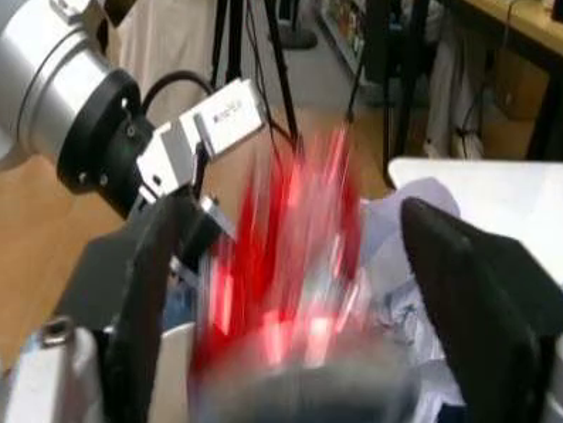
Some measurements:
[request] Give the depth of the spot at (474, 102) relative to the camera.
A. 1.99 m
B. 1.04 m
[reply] A
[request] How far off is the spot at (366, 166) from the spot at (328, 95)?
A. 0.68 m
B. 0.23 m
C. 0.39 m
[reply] A
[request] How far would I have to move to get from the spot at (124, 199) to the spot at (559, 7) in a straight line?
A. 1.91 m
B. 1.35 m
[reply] B
